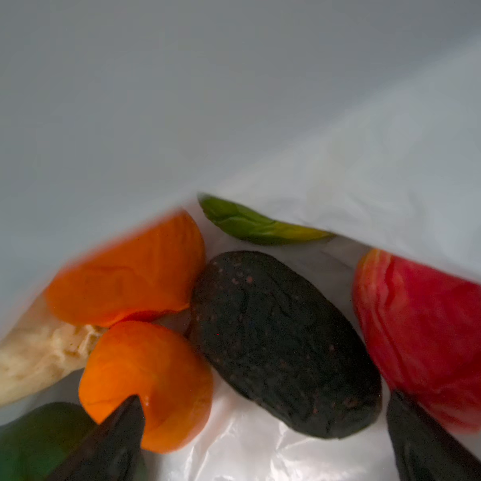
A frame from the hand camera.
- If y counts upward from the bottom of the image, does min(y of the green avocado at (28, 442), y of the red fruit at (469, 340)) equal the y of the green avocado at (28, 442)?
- Yes
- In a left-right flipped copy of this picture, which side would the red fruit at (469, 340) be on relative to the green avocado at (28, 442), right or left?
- Left
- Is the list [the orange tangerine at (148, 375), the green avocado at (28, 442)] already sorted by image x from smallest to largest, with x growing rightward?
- No
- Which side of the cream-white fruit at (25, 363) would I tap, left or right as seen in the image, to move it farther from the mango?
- Right
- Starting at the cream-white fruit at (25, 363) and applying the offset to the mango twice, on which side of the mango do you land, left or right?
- Right
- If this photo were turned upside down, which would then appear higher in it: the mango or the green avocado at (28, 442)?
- The green avocado
